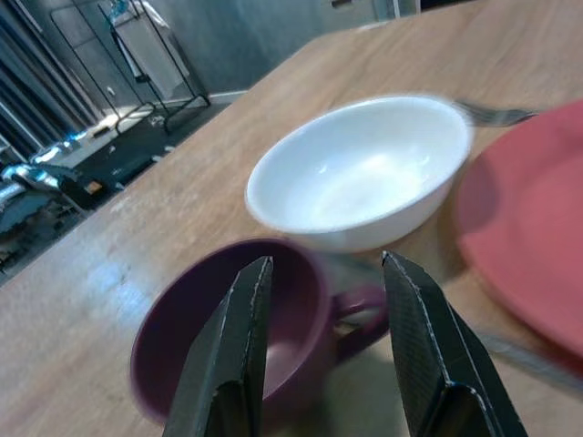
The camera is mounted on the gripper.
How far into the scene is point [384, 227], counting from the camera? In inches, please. 8.1
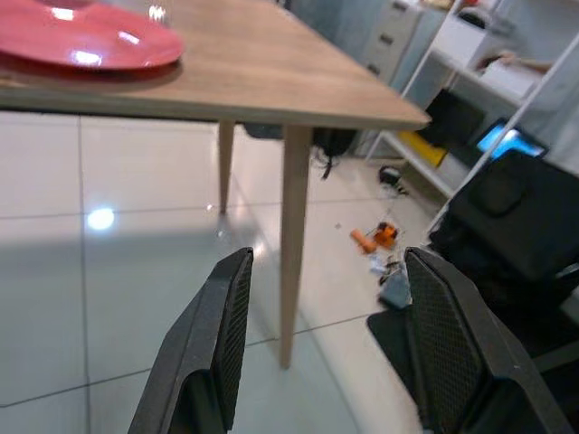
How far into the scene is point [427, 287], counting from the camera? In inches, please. 3.7
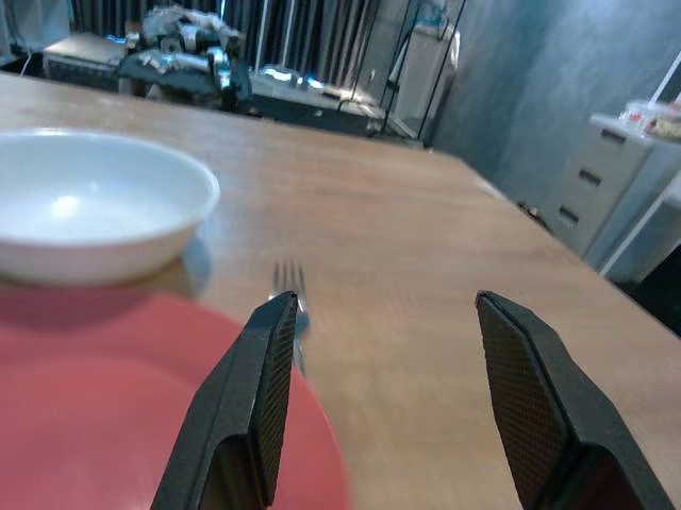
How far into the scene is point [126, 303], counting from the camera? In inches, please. 8.5
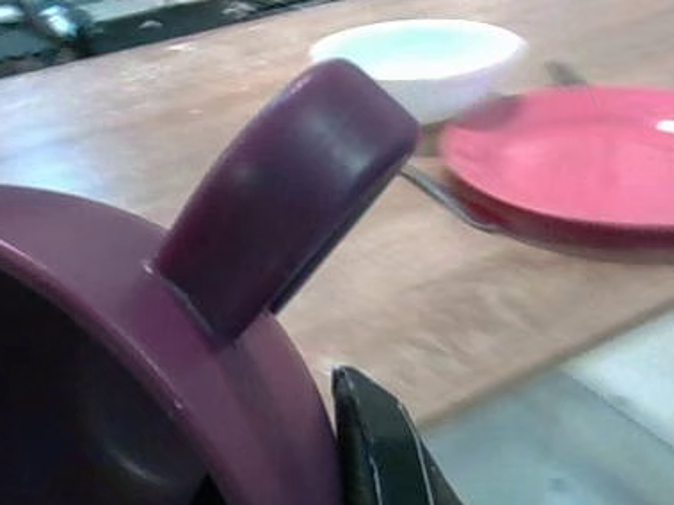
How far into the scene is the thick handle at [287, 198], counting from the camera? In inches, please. 2.8
